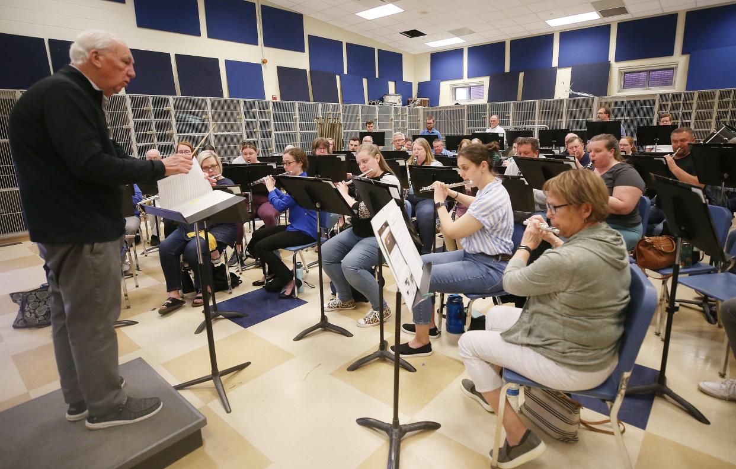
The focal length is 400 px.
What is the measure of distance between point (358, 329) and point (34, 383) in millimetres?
2237

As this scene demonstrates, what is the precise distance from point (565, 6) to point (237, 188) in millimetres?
9491

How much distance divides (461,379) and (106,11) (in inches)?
342

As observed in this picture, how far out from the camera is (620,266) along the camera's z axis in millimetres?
1507

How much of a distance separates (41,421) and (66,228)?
3.63ft

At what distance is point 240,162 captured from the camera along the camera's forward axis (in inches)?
269

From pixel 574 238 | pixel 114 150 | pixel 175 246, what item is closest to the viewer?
pixel 574 238

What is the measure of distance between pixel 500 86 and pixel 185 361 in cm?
1238

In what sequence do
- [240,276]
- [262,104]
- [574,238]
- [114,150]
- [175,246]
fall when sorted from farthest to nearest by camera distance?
[262,104] → [240,276] → [175,246] → [114,150] → [574,238]

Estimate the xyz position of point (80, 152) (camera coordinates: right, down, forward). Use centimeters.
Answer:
(-116, -33, 160)

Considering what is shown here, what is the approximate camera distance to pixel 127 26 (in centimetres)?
750

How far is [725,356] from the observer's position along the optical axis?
2443mm

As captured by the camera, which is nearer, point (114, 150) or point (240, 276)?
point (114, 150)

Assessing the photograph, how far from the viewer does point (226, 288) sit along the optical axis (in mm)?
4215

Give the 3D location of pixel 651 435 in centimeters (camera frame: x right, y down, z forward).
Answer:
(144, 102, 202)

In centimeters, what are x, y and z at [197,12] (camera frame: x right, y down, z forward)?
(-360, -468, 840)

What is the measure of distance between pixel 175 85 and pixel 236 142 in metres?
1.59

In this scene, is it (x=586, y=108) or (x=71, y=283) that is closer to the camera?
(x=71, y=283)

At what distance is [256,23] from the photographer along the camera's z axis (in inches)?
371

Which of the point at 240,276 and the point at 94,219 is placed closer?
the point at 94,219

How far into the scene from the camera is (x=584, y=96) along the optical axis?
10.8m

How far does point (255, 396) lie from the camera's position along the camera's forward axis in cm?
246

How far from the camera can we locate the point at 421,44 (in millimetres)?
13016
